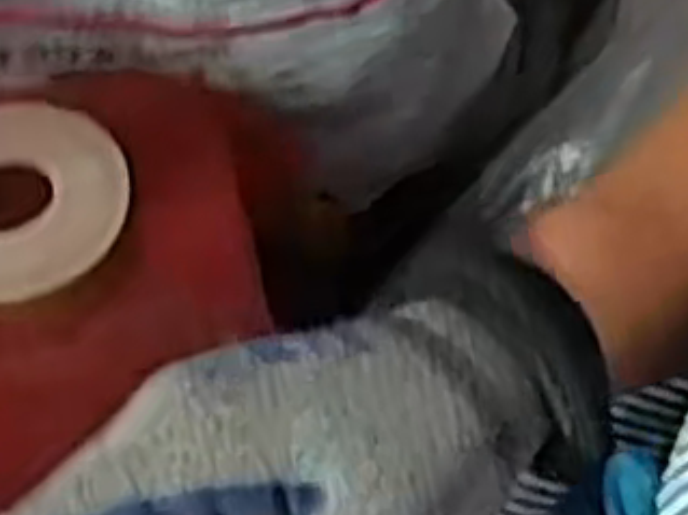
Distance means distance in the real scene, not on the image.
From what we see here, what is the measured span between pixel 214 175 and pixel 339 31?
0.092 m

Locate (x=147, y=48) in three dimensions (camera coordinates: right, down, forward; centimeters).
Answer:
(-9.0, -9.7, 69.8)

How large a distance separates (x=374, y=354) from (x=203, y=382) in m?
0.038

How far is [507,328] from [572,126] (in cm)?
54.8

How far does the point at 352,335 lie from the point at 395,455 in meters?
0.036

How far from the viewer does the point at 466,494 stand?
0.327 metres

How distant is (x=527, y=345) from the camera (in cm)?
34.5

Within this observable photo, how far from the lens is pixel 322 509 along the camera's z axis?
0.316m

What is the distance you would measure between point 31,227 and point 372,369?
0.343 metres

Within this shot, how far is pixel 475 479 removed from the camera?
328mm

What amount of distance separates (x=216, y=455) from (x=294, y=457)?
16 millimetres

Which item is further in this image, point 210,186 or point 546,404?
point 210,186

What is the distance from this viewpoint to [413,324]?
34.8cm

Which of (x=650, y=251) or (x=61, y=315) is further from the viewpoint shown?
(x=61, y=315)

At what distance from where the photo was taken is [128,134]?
68.5 cm

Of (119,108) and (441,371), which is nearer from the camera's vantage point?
(441,371)

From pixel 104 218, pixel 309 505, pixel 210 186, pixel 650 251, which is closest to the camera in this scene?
pixel 309 505

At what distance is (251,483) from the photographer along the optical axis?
313 millimetres

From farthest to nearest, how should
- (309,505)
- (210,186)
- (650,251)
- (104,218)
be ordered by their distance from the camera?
1. (210,186)
2. (104,218)
3. (650,251)
4. (309,505)

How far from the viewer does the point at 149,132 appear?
69.3 centimetres

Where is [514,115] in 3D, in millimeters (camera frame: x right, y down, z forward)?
(135, -113, 1180)

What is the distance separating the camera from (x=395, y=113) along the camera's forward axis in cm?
81.7

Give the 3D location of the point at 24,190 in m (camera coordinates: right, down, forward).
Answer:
(-0.135, -0.029, 0.649)
